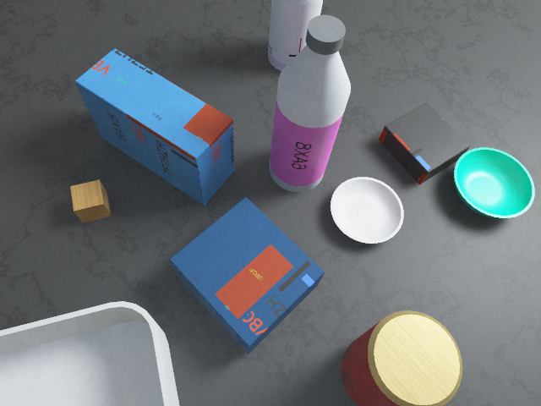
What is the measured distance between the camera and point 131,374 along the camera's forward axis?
420 mm

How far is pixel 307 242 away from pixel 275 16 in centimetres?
27.7

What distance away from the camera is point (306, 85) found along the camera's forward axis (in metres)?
0.38

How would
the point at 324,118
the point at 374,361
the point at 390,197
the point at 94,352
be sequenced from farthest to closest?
the point at 390,197, the point at 94,352, the point at 324,118, the point at 374,361

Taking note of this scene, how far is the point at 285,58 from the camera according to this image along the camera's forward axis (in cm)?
58.3

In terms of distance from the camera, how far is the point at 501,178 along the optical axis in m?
0.54

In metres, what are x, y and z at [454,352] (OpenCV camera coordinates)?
(0.142, 0.115, 0.342)

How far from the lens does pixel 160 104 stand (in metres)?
0.44

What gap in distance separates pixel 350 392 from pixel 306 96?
272mm

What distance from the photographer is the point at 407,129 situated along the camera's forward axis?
0.54 meters

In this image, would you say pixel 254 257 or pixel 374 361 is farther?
pixel 254 257

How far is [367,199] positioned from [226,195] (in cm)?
16.4

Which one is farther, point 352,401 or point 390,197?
point 390,197

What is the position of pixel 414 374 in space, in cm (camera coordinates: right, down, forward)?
(10.8, 12.9, 33.3)

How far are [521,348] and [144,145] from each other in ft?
1.46

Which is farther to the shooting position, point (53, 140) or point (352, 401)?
point (53, 140)

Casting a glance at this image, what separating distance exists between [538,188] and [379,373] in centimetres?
35.8

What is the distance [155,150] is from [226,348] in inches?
8.48

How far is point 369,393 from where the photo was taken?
0.36 m

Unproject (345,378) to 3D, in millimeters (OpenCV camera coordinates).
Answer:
(70, 164, 415)

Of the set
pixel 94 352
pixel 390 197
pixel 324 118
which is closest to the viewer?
pixel 324 118

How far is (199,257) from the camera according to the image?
42.9cm

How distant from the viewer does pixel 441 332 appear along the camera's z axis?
0.35 metres
